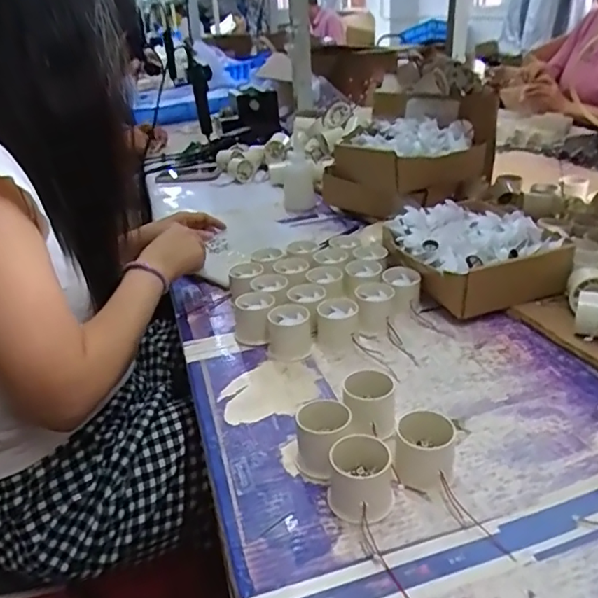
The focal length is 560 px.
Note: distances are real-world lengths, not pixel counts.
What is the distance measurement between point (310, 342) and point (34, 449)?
0.352 meters

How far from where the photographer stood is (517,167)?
140.1cm

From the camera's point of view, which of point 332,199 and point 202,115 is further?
point 202,115

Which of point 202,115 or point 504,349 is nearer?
point 504,349

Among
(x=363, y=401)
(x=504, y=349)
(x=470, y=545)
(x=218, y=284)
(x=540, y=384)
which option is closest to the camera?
(x=470, y=545)

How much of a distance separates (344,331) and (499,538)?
31.1 centimetres

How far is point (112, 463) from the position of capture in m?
0.675

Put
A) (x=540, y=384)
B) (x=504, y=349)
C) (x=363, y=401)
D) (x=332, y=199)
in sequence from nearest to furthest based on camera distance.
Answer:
(x=363, y=401) < (x=540, y=384) < (x=504, y=349) < (x=332, y=199)

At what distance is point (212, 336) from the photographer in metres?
0.746

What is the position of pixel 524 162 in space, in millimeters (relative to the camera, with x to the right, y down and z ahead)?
(563, -342, 1396)

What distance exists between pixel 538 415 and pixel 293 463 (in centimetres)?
25.2

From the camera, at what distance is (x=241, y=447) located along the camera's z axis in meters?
0.557

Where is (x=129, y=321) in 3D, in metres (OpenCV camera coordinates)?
(-0.203, 0.026, 0.668)

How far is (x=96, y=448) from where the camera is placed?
69.0 centimetres

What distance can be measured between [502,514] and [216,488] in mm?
248

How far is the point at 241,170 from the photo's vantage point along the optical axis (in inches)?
52.16

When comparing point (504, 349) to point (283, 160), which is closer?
point (504, 349)

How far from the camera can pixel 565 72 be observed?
5.983 ft

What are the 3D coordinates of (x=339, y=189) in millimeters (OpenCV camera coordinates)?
(79, -211, 1076)

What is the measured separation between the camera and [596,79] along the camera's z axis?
181.4 cm

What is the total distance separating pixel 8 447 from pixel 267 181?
863mm

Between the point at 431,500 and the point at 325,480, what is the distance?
93 mm

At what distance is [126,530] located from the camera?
66.7 centimetres
